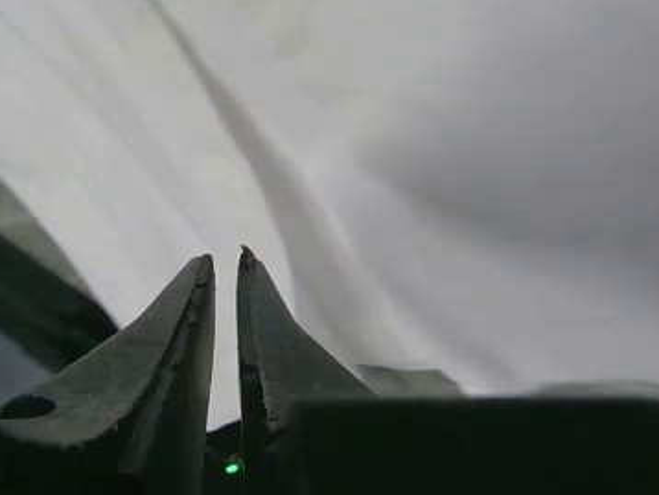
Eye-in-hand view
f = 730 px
Is the point at (98, 181) or the point at (214, 94) the nearer one?
point at (214, 94)
The point at (415, 59) is it farther from camera than the point at (321, 124)?
no
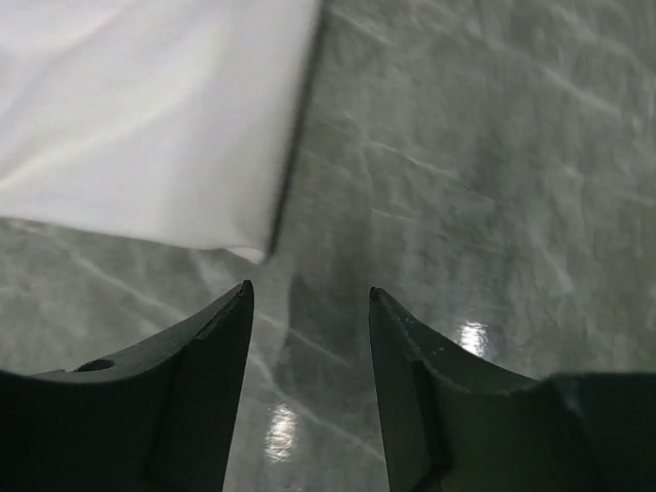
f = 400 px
Is the point at (515, 421) or the point at (87, 136) the nearer one?
point at (515, 421)
